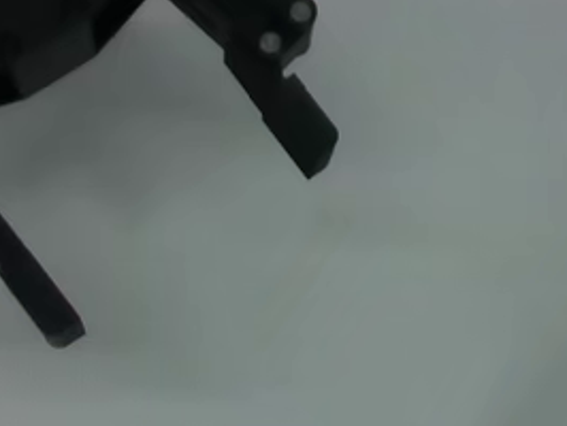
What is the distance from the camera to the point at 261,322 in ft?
1.145

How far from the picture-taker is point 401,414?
0.340 metres

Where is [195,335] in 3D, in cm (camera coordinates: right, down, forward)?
(-2.4, 3.3, 34.8)

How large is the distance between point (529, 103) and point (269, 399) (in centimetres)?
11.3

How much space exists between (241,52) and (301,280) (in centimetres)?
8.3

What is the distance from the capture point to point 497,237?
35.5cm

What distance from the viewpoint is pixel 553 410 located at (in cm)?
33.9

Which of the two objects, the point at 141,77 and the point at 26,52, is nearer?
the point at 26,52

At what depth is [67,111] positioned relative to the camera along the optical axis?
370mm

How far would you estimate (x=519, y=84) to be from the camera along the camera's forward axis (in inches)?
14.58

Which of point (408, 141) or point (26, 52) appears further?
point (408, 141)

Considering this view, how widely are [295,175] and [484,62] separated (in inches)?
2.54

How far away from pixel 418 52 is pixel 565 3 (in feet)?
0.151

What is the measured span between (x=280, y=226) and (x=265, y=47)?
0.082 meters

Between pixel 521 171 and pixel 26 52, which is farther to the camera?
pixel 521 171

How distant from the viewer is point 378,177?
0.362 metres

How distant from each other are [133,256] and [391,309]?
0.071 metres

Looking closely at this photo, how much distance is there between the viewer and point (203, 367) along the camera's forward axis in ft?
1.133

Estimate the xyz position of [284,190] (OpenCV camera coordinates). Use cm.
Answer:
(0.0, -0.6, 36.1)

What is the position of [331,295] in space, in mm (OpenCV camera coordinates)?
(13, 22, 351)

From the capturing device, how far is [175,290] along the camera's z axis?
35.3 cm
